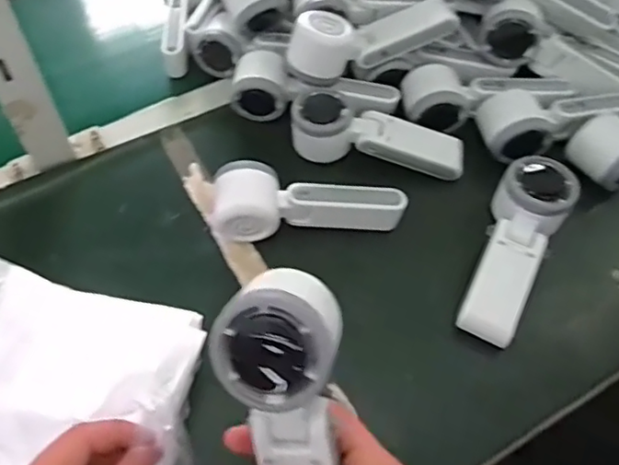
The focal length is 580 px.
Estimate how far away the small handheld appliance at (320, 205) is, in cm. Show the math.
Opposite edges: (213, 201), (407, 207)
True size ≈ 17.6 cm
Size in the image = √((407 - 213)² + (207 - 201)²) = 194 px
Distance from the camera = focal length × true size / size in the image = 580 × 17.6 / 194 = 52.6 cm
